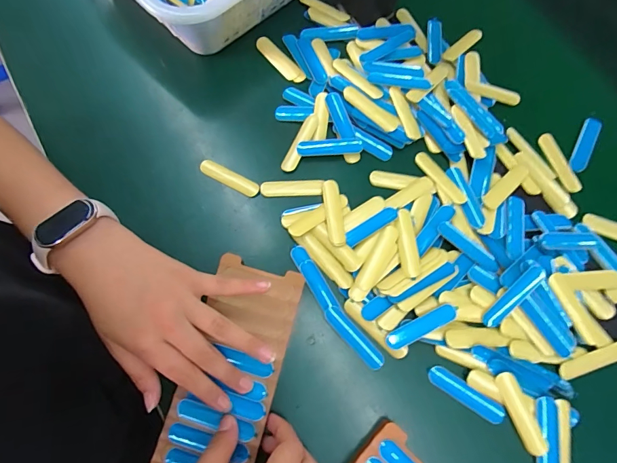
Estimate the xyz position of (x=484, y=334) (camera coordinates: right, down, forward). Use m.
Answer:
(0.144, 0.085, 0.329)

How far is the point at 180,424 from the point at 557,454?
0.945ft

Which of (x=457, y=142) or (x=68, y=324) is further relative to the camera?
(x=457, y=142)

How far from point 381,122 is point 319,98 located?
0.066 m

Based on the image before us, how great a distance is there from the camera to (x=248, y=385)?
299 millimetres

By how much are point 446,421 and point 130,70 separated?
0.471 metres

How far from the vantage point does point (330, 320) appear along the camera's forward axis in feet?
1.087

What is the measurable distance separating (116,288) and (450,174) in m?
0.305

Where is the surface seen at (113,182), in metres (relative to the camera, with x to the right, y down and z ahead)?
(-0.193, -0.048, 0.372)

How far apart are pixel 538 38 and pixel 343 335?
0.419 metres

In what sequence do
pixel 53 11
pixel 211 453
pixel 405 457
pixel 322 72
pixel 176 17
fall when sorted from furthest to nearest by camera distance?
pixel 53 11, pixel 322 72, pixel 176 17, pixel 405 457, pixel 211 453

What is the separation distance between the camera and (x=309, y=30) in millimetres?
416

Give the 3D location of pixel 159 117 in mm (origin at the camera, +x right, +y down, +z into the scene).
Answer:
(-161, -123, 406)

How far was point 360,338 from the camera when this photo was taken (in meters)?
0.328

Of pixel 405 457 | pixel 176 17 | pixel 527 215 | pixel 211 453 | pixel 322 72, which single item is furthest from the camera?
pixel 322 72

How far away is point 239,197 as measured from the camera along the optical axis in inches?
14.24

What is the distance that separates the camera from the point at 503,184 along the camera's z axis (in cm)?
36.9

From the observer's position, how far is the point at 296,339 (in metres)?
0.330

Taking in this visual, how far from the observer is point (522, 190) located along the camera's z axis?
373 mm

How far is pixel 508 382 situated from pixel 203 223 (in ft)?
0.935

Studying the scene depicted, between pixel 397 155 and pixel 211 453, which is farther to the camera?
pixel 397 155

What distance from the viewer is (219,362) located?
0.285 metres

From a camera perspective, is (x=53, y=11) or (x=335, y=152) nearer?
(x=335, y=152)
